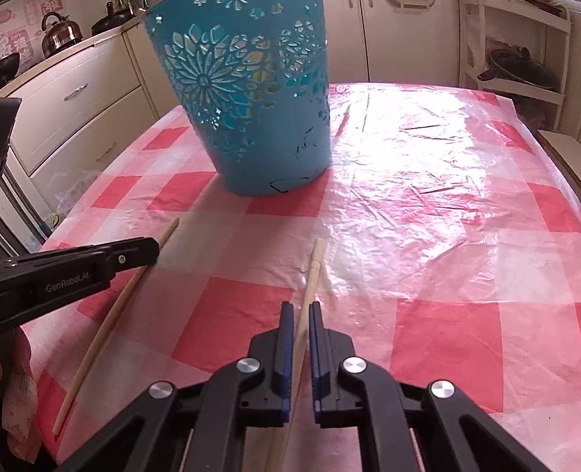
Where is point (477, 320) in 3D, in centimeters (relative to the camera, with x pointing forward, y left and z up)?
(10.9, -9.0, -4.0)

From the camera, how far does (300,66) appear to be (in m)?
0.149

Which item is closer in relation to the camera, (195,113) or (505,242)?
(505,242)

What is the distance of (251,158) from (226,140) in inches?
0.83

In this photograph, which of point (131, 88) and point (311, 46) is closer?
point (311, 46)

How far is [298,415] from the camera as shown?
0.101 m

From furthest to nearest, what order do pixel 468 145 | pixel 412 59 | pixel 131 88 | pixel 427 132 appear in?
pixel 131 88 → pixel 412 59 → pixel 427 132 → pixel 468 145

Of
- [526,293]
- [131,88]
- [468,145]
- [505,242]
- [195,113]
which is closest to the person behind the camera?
[526,293]

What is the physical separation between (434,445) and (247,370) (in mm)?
57

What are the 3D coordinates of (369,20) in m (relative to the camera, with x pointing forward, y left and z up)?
(0.776, -0.278, 0.795)

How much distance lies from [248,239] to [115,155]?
1.289 m

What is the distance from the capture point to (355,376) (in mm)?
70

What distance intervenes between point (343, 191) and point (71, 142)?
47.90 inches

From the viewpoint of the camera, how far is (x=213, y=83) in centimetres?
14.3

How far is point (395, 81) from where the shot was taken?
938 millimetres

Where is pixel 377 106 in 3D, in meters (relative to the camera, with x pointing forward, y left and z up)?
(0.291, -0.100, 0.151)

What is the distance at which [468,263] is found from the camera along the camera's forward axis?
0.132 meters

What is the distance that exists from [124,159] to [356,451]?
0.404 meters

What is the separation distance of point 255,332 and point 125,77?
149.9 cm

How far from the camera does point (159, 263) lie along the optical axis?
185 mm

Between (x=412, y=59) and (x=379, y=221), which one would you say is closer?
(x=379, y=221)

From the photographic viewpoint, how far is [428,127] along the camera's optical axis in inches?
9.52

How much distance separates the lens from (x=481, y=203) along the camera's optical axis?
0.525 feet
